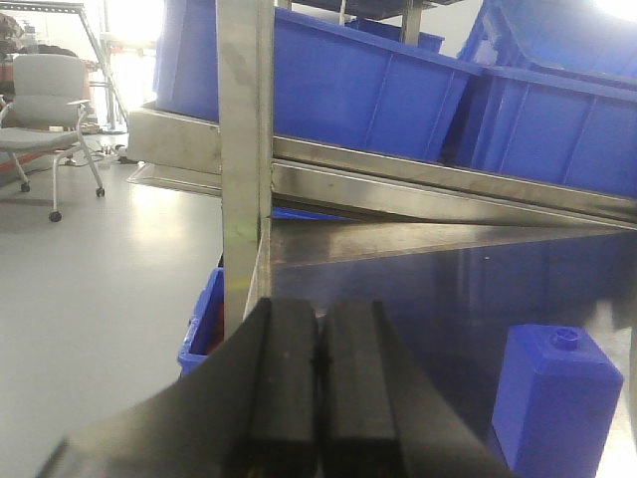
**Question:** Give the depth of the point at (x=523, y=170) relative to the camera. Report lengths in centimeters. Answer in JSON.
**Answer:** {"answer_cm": 72}

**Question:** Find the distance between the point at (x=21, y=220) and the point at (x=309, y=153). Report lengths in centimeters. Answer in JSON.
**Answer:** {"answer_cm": 246}

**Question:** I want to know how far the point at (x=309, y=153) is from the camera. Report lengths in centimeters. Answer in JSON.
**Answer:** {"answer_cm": 66}

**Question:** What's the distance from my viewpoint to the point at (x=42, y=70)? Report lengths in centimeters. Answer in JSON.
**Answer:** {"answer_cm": 282}

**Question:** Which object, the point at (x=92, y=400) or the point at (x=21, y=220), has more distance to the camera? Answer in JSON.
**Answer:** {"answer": "point at (x=21, y=220)"}

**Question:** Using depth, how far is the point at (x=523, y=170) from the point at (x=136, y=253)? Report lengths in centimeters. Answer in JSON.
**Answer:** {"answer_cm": 191}

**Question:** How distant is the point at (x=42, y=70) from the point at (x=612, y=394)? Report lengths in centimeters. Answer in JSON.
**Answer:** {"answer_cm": 319}

